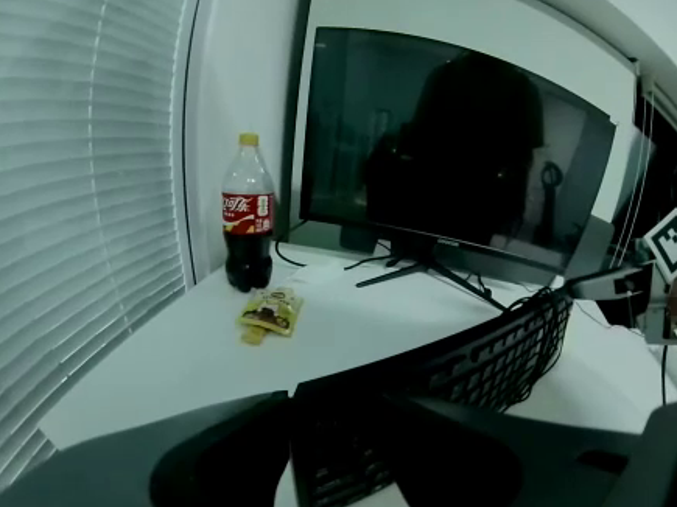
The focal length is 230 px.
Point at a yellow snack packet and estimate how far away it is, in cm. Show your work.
Position in the image: (274, 310)
Opposite edges: (249, 302), (297, 315)
Apparent size = sqrt((297 - 249)^2 + (315 - 302)^2) = 50 px
Actual size ≈ 7.5 cm
Distance = focal length * actual size / apparent size = 230 * 7.5 / 50 = 34.5 cm
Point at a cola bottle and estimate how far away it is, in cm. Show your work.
Position in the image: (249, 193)
Opposite edges: (223, 213), (273, 213)
Apparent size = 273 - 223 = 50 px
Actual size ≈ 7.5 cm
Distance = focal length * actual size / apparent size = 230 * 7.5 / 50 = 34.5 cm
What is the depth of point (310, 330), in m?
0.33
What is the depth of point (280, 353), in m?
0.28
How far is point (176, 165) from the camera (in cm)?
35.0
